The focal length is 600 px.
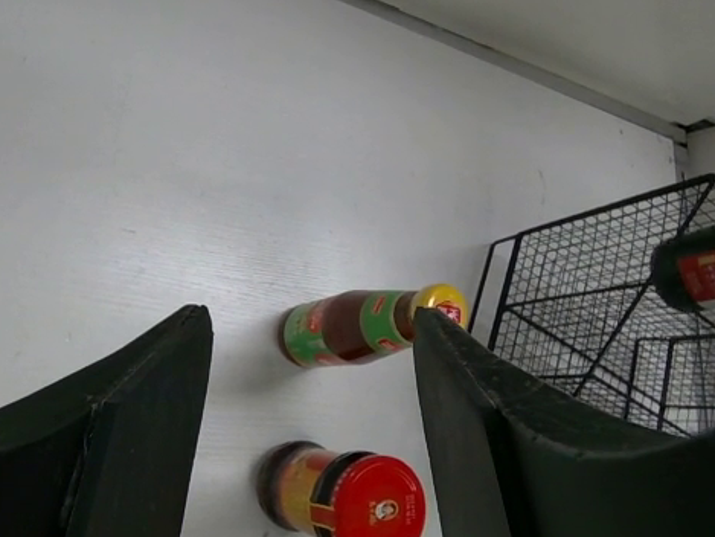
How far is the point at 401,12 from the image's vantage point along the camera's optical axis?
624 mm

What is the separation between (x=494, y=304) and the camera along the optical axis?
0.611 meters

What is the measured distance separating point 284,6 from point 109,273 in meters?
0.298

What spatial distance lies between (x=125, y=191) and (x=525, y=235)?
1.316ft

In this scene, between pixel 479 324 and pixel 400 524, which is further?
pixel 479 324

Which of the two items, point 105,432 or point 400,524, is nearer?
point 105,432

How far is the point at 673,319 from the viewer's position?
764 millimetres

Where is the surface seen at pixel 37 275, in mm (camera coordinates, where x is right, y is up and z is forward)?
(-223, -5, 405)

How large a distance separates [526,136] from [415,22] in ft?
0.595

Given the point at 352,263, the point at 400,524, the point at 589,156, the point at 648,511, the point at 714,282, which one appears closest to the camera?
the point at 648,511

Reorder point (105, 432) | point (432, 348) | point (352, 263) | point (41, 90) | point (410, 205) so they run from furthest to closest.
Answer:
point (410, 205) → point (352, 263) → point (41, 90) → point (432, 348) → point (105, 432)

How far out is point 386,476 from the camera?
0.365 metres

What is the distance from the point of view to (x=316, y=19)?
0.565 metres

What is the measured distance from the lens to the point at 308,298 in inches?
20.04

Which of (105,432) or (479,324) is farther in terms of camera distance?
(479,324)

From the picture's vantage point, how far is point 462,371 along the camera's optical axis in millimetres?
99

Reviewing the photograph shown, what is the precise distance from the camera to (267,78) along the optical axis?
525 mm

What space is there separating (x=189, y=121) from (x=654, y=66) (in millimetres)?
571

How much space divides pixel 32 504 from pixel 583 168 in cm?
74.7

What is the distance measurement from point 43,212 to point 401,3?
0.417 m

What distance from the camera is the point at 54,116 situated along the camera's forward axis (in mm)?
427

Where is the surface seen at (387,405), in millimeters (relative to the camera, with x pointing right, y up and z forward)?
(26, -120, 529)

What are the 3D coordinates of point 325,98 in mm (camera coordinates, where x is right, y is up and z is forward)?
(-30, 159, 553)
